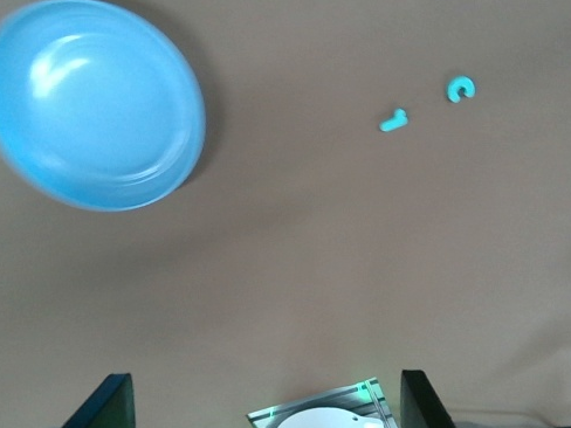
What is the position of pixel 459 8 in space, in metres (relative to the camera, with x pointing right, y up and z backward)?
(0.158, 0.187, -0.404)

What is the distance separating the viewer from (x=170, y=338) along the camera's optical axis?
58.7 centimetres

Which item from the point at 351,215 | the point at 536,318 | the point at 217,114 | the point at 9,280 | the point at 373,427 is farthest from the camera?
the point at 373,427

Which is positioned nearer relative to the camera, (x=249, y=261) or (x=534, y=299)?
(x=249, y=261)

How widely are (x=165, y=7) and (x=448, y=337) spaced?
0.511 metres

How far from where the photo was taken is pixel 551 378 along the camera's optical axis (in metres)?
0.643

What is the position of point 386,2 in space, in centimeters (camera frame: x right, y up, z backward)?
(9.1, 19.0, -40.2)

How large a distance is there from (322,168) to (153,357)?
0.341m

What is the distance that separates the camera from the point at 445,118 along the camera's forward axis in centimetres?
45.4

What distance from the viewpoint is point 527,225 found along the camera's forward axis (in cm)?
51.5

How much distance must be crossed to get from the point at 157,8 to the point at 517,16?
32.8 cm

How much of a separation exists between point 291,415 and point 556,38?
0.584m

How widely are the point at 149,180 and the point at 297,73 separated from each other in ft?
0.602

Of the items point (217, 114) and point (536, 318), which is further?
point (536, 318)

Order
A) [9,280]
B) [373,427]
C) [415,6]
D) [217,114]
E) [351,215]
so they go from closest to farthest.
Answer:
[415,6] → [217,114] → [351,215] → [9,280] → [373,427]

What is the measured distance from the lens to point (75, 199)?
0.463m

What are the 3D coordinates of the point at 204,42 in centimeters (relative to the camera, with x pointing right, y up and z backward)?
(-7.4, 15.7, -41.5)

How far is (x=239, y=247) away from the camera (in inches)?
20.56

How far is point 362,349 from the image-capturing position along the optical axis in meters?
0.600

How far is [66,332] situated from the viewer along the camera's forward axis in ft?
1.902

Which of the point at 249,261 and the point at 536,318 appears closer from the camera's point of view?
the point at 249,261

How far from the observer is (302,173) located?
48.0 cm

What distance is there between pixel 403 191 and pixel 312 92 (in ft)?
0.484
